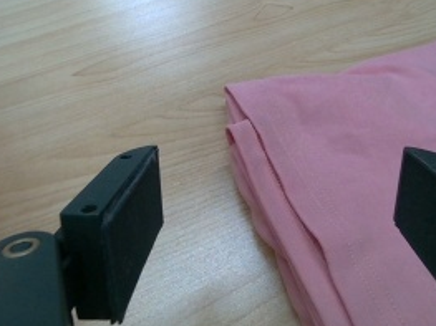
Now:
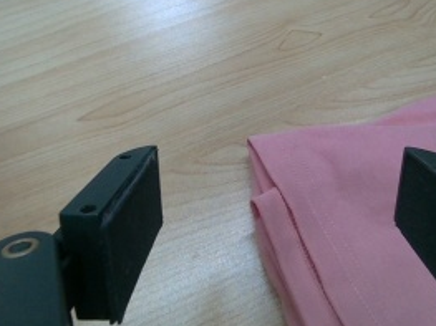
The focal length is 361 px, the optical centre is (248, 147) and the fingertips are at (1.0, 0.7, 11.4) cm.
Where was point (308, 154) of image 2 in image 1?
[276, 95]
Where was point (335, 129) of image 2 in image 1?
[300, 77]
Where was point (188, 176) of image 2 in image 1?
[171, 120]
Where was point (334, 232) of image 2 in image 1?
[297, 155]
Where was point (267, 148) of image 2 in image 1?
[242, 92]
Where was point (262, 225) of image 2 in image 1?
[236, 148]
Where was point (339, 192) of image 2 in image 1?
[302, 126]
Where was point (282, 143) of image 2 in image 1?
[255, 88]
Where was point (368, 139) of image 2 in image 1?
[328, 83]
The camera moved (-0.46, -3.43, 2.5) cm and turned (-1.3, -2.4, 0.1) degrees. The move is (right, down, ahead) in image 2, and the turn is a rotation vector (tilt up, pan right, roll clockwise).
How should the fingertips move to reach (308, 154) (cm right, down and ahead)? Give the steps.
Same point in image 1: (276, 95)
Lens distortion: small
With the camera's turn undone = (276, 95) rotated by (1.3, 2.4, -0.1) degrees = (291, 86)
Shift in y = 86 - 154 = -68 px
Pixels from centre = 86 - 147 = -61 px
Depth = (focal length · move down - pixels from centre · move ahead) / shift = (361 · (-3.43) - (-61) · 2.5) / (-68) = (-1238.23 - (-152.5)) / (-68) = -1085.73 / (-68) = 16.0 cm
Right of the camera = (x - centre x) · depth / focal length = (308 - 248) · 16.0 / 361 = 2.7 cm
Down from the camera = (y - centre y) · depth / focal length = (154 - 147) · 16.0 / 361 = 0.3 cm
From the fingertips = (right, down, depth) - fingertips = (2.7, 0.3, 16.0) - (1.0, 0.7, 11.4) = (1.7, -0.4, 4.6) cm
If I closed now, would that point be between the fingertips? no
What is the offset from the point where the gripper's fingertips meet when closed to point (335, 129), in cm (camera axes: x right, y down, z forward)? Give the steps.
Same point in image 1: (300, 77)
Lens distortion: small
With the camera's turn undone = (300, 77) rotated by (1.3, 2.4, -0.1) degrees = (316, 68)
Shift in y = 68 - 129 = -61 px
Pixels from centre = 68 - 147 = -79 px
Depth = (focal length · move down - pixels from centre · move ahead) / shift = (361 · (-3.43) - (-79) · 2.5) / (-61) = (-1238.23 - (-197.5)) / (-61) = -1040.73 / (-61) = 17.1 cm
Right of the camera = (x - centre x) · depth / focal length = (335 - 248) · 17.1 / 361 = 4.1 cm
Down from the camera = (y - centre y) · depth / focal length = (129 - 147) · 17.1 / 361 = -0.9 cm
From the fingertips = (right, down, depth) - fingertips = (4.1, -0.9, 17.1) - (1.0, 0.7, 11.4) = (3.1, -1.6, 5.7) cm
If I closed now, would that point be between the fingertips? no
